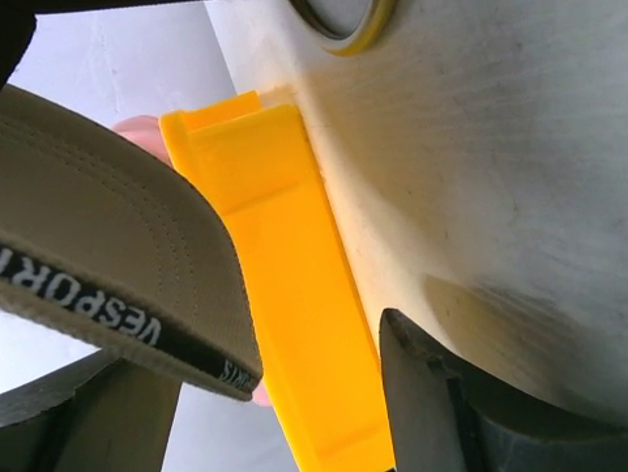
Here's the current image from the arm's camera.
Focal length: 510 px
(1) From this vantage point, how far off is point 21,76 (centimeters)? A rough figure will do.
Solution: About 59 cm.
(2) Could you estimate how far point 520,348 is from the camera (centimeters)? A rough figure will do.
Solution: I'd estimate 10 cm.
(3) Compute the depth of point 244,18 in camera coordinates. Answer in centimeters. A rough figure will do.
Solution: About 32 cm from the camera.
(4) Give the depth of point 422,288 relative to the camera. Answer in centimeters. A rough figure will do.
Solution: The depth is 16 cm.
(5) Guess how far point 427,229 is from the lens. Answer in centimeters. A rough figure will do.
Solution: It's 13 cm away.
